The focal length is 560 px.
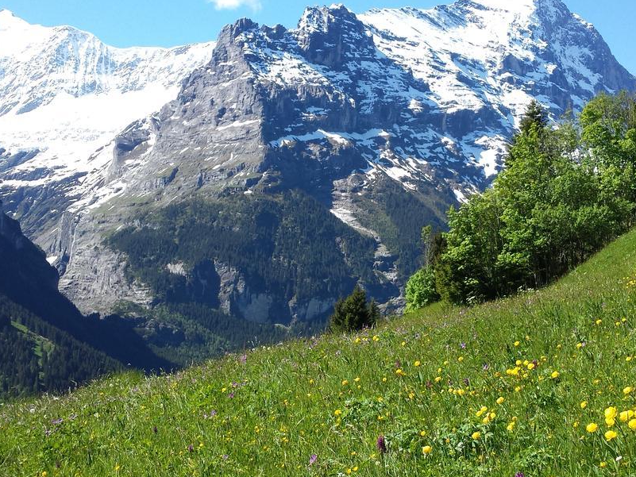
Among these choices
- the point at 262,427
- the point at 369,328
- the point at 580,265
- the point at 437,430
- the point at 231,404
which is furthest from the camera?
the point at 580,265

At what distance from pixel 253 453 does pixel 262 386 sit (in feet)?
8.59

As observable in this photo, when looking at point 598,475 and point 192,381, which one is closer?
point 598,475

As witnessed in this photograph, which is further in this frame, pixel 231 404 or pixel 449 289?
pixel 449 289

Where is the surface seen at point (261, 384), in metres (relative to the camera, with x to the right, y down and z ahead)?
(-0.87, 2.29, 8.98)

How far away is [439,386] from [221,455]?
8.85 feet

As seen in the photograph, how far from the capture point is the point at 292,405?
7572mm

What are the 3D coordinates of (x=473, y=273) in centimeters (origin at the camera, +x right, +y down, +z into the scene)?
(1022, 228, 3647)

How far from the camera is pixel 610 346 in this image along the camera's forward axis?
6805 mm

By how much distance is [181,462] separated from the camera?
247 inches

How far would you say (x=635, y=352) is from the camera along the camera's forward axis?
6.15 meters

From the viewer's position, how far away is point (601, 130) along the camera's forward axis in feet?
141

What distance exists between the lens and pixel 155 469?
614 cm

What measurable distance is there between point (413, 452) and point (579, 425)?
1.38m

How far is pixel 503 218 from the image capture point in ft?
113

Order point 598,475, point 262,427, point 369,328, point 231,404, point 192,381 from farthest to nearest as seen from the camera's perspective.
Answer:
point 369,328
point 192,381
point 231,404
point 262,427
point 598,475

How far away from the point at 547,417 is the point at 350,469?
1751 millimetres

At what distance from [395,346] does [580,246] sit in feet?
103

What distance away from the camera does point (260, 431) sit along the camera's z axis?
6.73 meters

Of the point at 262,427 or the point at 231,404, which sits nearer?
the point at 262,427

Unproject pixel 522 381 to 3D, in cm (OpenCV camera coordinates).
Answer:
(225, 157, 615)

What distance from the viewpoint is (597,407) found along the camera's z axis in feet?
15.6

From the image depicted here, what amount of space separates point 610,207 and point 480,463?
38349 mm
